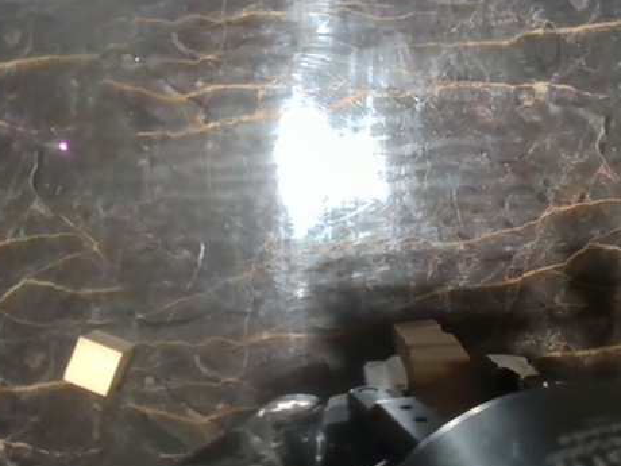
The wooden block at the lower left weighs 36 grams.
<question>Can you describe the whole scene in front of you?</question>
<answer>I'm looking down at a dark, glossy surface with golden-brown veins and a bright glare of reflected light. A small light wooden block sits at the lower left. Along the bottom edge, my gripper is in view with another wooden piece at its fingers.</answer>
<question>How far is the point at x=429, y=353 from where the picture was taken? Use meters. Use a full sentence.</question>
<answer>The point at x=429, y=353 has a depth from the camera of 0.205m.</answer>
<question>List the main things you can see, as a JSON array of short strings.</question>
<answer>["dark veined surface", "light wooden block", "wooden piece at the gripper", "robot gripper", "bright light reflection"]</answer>
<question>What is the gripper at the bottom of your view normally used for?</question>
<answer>It is used for grasping, holding and moving objects.</answer>
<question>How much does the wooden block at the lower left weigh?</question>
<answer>36 grams</answer>
